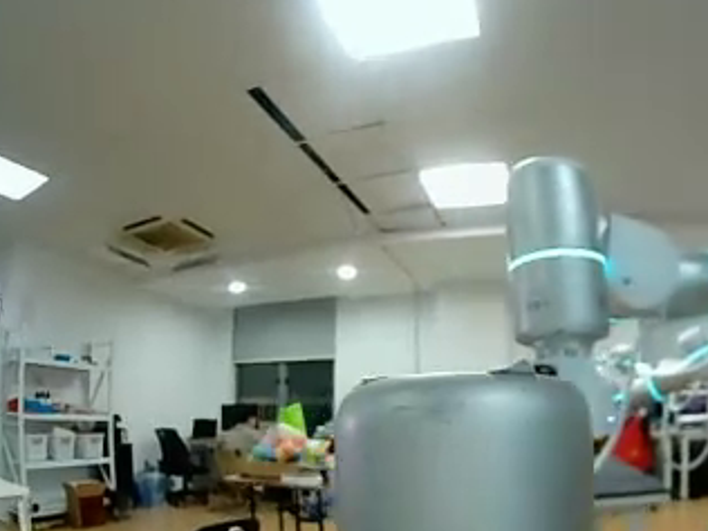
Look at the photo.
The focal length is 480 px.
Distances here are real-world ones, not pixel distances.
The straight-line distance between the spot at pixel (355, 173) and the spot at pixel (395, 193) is 0.41 m.
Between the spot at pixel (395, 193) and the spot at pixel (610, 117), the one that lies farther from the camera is the spot at pixel (395, 193).
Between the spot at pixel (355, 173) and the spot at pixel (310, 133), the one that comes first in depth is the spot at pixel (310, 133).
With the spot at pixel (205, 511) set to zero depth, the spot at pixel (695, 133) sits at -1.93 m.
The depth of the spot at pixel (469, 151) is 2.93 m.
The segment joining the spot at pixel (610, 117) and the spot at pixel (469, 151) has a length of 0.91 m.
